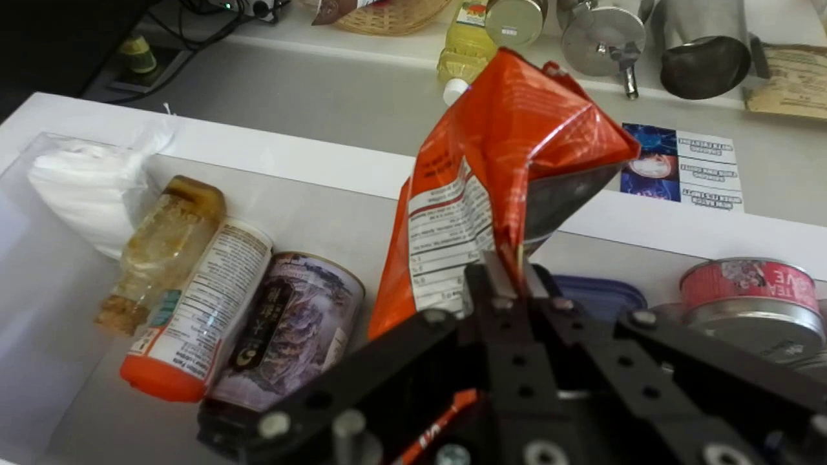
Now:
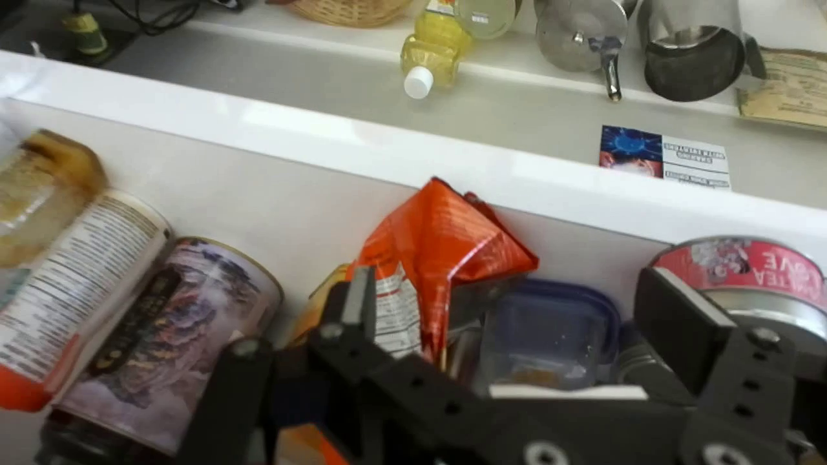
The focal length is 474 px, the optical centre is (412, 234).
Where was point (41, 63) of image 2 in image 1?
[174, 120]
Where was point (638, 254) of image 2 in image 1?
[671, 264]
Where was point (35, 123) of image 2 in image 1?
[171, 171]
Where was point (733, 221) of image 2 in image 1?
[750, 239]
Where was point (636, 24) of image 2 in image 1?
[651, 25]
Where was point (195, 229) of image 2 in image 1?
[292, 245]
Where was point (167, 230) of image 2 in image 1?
[272, 247]
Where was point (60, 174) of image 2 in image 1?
[199, 213]
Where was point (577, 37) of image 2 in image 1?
[600, 48]
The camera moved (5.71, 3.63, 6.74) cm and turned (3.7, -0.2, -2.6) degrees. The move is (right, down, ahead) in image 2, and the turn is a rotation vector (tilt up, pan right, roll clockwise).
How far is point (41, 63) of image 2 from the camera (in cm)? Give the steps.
Same point in image 1: (174, 120)
Lens distortion: small
Without the rotation = (174, 120) rotated by (-3.7, 0.2, 2.6) degrees = (184, 142)
Parallax in x = 184 − 41 = 143 px
Pixels from centre = 184 − 412 = -228 px
Depth = (focal length × move right − pixels from centre × move ahead) ÷ parallax = (474 × 5.71 − (-228) × 6.74) ÷ 143 = (2706.54 − (-1536.72)) ÷ 143 = 4243.26 ÷ 143 = 29.7 cm
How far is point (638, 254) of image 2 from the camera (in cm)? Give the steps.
Same point in image 1: (671, 264)
Lens distortion: small
Without the rotation = (671, 264) rotated by (-3.7, 0.2, 2.6) degrees = (673, 307)
Parallax in y = 307 − 254 = 53 px
Pixels from centre = 307 − 234 = 73 px
Depth = (focal length × move down − pixels from centre × move ahead) ÷ parallax = (474 × 3.63 − 73 × 6.74) ÷ 53 = (1720.62 − 492.02) ÷ 53 = 1228.6 ÷ 53 = 23.2 cm
